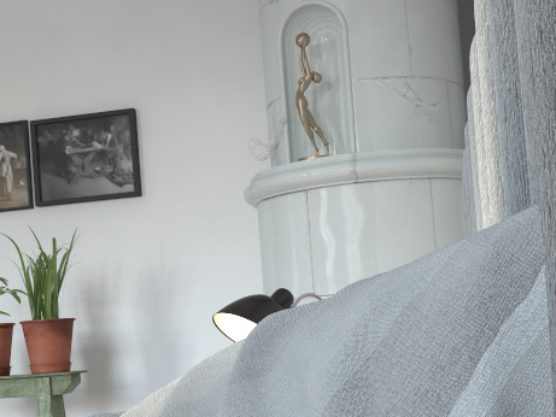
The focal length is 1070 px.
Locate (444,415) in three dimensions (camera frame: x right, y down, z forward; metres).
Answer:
(0.06, 0.07, 0.37)

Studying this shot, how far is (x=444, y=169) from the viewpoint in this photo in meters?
3.10

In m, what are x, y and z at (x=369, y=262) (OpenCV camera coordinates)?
(0.26, 0.15, 3.06)

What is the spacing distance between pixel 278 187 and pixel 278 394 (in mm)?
2757

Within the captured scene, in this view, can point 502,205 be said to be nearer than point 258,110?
Yes

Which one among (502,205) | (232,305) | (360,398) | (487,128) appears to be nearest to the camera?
(360,398)

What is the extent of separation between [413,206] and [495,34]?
2.57 metres

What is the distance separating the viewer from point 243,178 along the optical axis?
3.94m

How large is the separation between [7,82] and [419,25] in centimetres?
171

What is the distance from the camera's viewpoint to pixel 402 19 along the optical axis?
321cm

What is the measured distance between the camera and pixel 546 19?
0.32m

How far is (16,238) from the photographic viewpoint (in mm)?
4060

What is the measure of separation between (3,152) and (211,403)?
379 centimetres

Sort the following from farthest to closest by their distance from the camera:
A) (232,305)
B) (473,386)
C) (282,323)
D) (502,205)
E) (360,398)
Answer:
1. (232,305)
2. (502,205)
3. (282,323)
4. (360,398)
5. (473,386)

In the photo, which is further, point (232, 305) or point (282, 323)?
point (232, 305)

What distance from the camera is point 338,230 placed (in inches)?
122

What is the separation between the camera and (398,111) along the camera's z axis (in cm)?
317

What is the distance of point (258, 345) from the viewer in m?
0.45

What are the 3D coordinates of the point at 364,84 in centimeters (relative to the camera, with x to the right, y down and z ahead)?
(25, -36, 317)

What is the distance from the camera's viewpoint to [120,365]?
3.94 m

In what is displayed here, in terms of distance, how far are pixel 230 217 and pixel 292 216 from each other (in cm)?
79

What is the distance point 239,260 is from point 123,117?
70cm

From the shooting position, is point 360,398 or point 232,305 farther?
point 232,305
